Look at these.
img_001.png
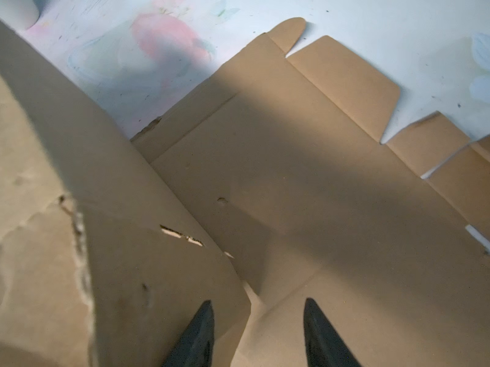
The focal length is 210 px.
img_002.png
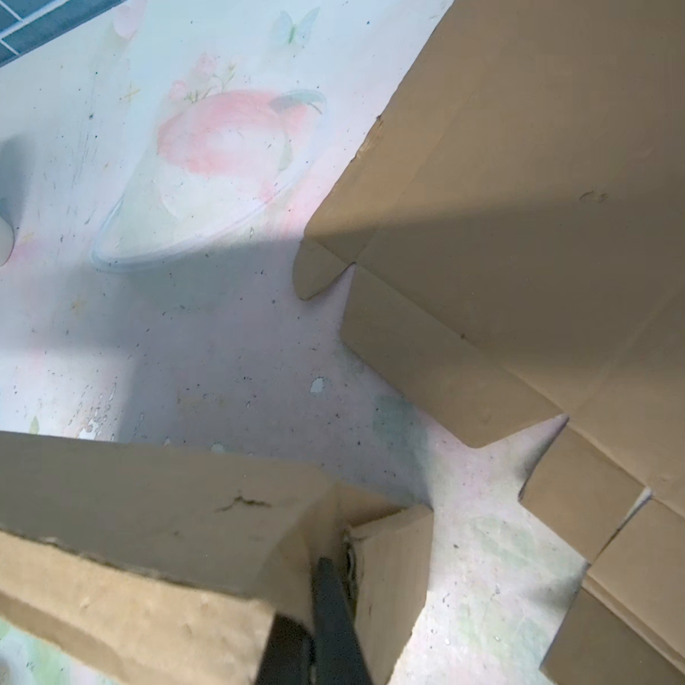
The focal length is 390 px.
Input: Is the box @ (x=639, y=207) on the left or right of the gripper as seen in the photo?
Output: I'm going with right.
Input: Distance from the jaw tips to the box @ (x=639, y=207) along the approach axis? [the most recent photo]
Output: Approx. 164 mm.
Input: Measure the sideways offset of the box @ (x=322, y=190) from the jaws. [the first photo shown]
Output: 73 mm to the right.
